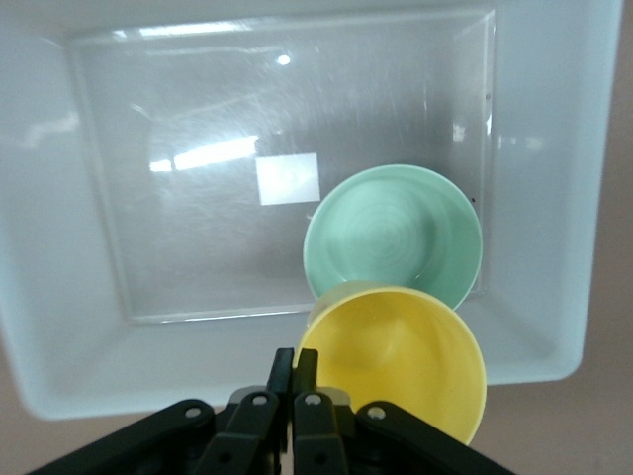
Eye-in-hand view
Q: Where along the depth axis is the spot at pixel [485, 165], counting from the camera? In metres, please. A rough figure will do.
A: about 0.29 m
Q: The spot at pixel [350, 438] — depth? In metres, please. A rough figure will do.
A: about 0.11 m
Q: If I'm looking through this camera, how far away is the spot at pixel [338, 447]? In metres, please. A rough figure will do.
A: about 0.09 m
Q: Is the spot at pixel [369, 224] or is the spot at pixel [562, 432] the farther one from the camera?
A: the spot at pixel [562, 432]
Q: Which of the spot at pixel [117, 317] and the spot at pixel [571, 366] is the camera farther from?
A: the spot at pixel [117, 317]
